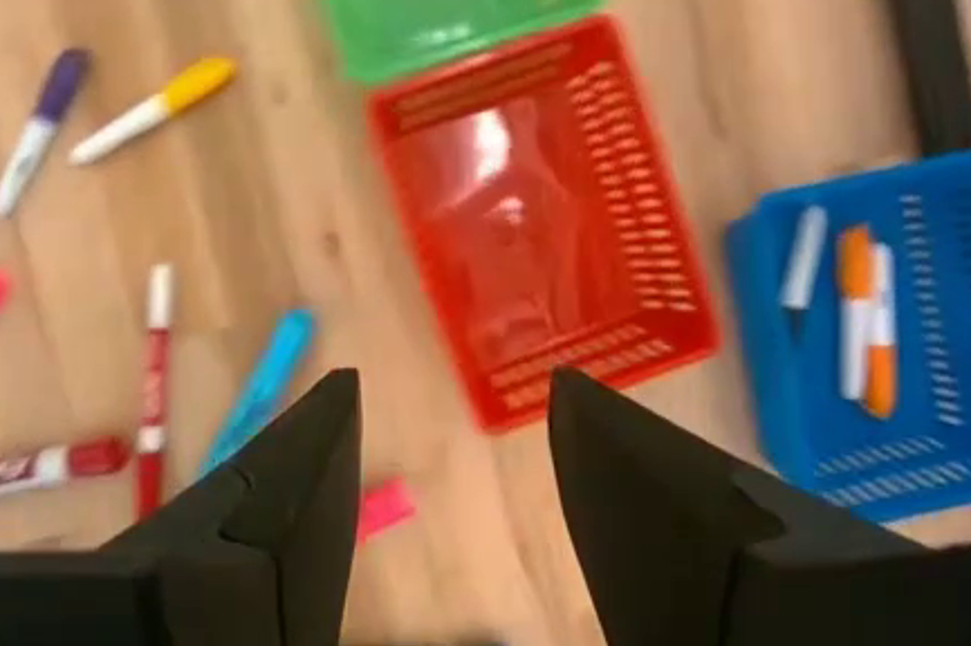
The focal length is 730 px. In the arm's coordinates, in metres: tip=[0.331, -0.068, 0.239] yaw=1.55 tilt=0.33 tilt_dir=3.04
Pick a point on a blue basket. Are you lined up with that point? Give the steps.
Blue basket: pixel (877, 319)
Spot straight below the gripper: (393, 291)
Offset right in the image ~ 0.240 m
Offset up in the image ~ -0.014 m
Image right, in the arm's axes = (cos(yaw), sin(yaw)) = (cos(1.55), sin(1.55)) = (0.021, 1.000)
Image up, in the arm's axes = (-sin(yaw), cos(yaw)) = (-1.000, 0.021)
Move = offset right * image right + offset up * image up = 0.240 * (0.021, 1.000) + (-0.014) * (-1.000, 0.021) = (0.019, 0.240) m
New position = tip + move = (0.331, -0.068) + (0.019, 0.240) = (0.350, 0.172) m
Distance to move = sqrt(0.019**2 + 0.240**2) = 0.241 m
Lined up (within 0.02 m)? 0.241 >= 0.02, so no
